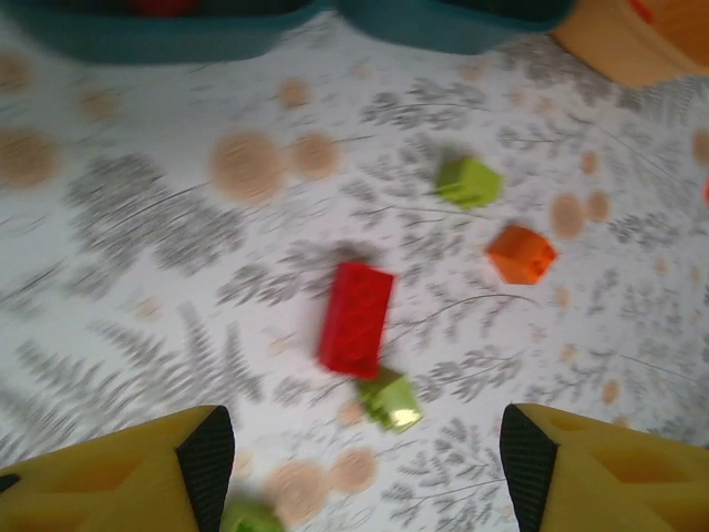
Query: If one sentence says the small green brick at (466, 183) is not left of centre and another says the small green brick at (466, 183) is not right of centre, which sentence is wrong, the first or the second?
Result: the second
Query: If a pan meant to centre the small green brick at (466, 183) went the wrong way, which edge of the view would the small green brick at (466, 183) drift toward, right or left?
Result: right
